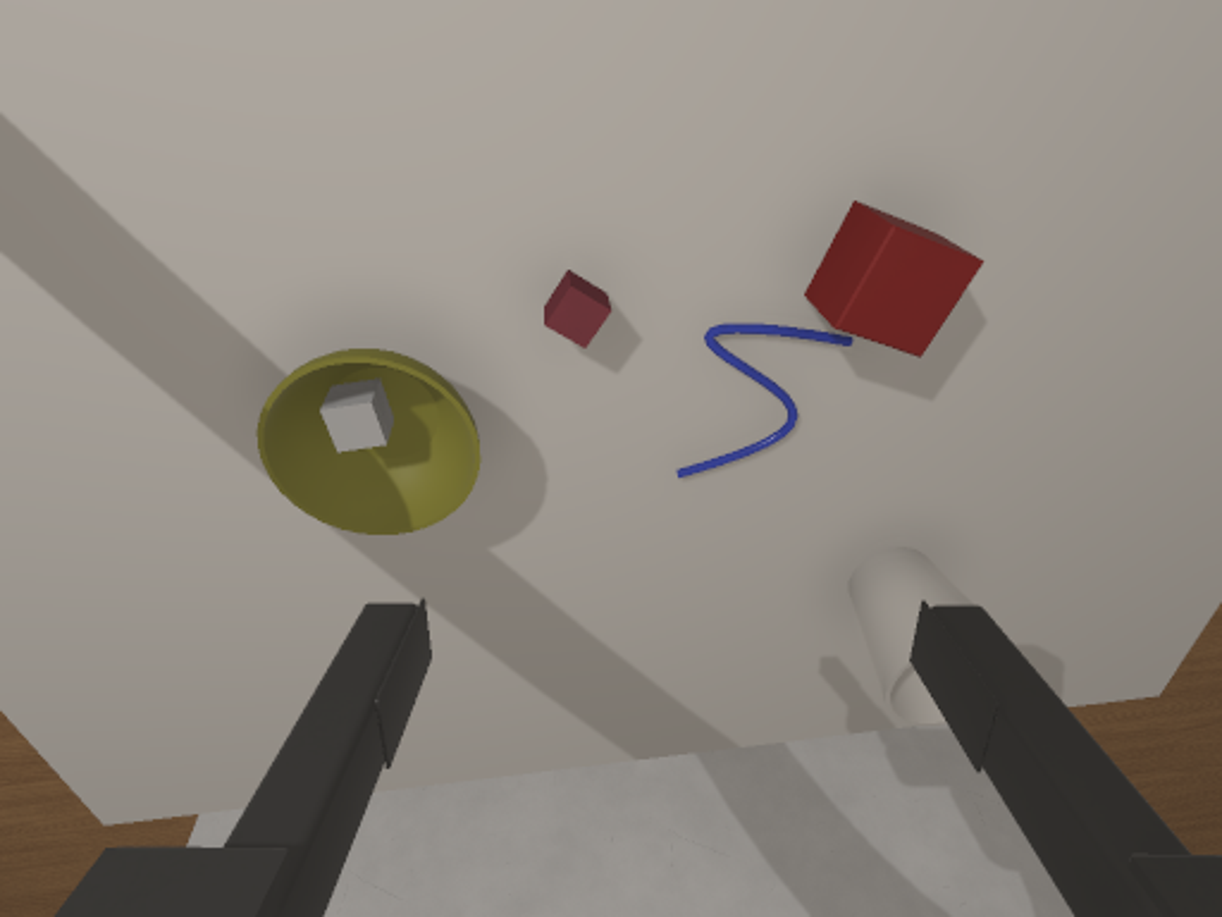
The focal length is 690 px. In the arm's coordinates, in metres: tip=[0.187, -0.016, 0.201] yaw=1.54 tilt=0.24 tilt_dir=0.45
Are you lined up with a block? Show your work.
Block: pixel (576, 309)
Going straight down, the gripper lands at: (578, 225)
Gap right in the image ≈ -0.003 m
Gap up in the image ≈ -0.033 m
Image right, in the arm's axes = (cos(yaw), sin(yaw)) = (cos(1.54), sin(1.54)) = (0.031, 1.000)
Image up, in the arm's axes = (-sin(yaw), cos(yaw)) = (-1.000, 0.031)
Move = gap right · image right + gap up · image up = -0.003 · (0.031, 1.000) + (-0.033) · (-1.000, 0.031) = (0.033, -0.004) m
New position = tip + move = (0.187, -0.016) + (0.033, -0.004) = (0.220, -0.020) m
Length of the move = √(0.033² + (-0.004)²) = 0.033 m
Lined up (within 0.02 m)? 0.033 ≥ 0.02, so no
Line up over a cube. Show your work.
Cube: pixel (359, 414)
Going straight down, the gripper lands at: (578, 225)
Gap right in the image ≈ -0.115 m
Gap up in the image ≈ -0.081 m
Image right, in the arm's axes = (cos(yaw), sin(yaw)) = (cos(1.54), sin(1.54)) = (0.031, 1.000)
Image up, in the arm's axes = (-sin(yaw), cos(yaw)) = (-1.000, 0.031)
Move = gap right · image right + gap up · image up = -0.115 · (0.031, 1.000) + (-0.081) · (-1.000, 0.031) = (0.077, -0.118) m
New position = tip + move = (0.187, -0.016) + (0.077, -0.118) = (0.264, -0.134) m
Length of the move = √(0.077² + (-0.118)²) = 0.141 m
Lined up before moving (within 0.02 m)? 0.141 ≥ 0.02, so no
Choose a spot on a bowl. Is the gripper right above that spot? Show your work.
Bowl: pixel (371, 478)
Going straight down, the gripper lands at: (578, 225)
Gap right in the image ≈ -0.122 m
Gap up in the image ≈ -0.134 m
Image right, in the arm's axes = (cos(yaw), sin(yaw)) = (cos(1.54), sin(1.54)) = (0.031, 1.000)
Image up, in the arm's axes = (-sin(yaw), cos(yaw)) = (-1.000, 0.031)
Move = gap right · image right + gap up · image up = -0.122 · (0.031, 1.000) + (-0.134) · (-1.000, 0.031) = (0.130, -0.126) m
New position = tip + move = (0.187, -0.016) + (0.130, -0.126) = (0.317, -0.142) m
Length of the move = √(0.130² + (-0.126)²) = 0.181 m
Lined up (within 0.02 m)? 0.181 ≥ 0.02, so no
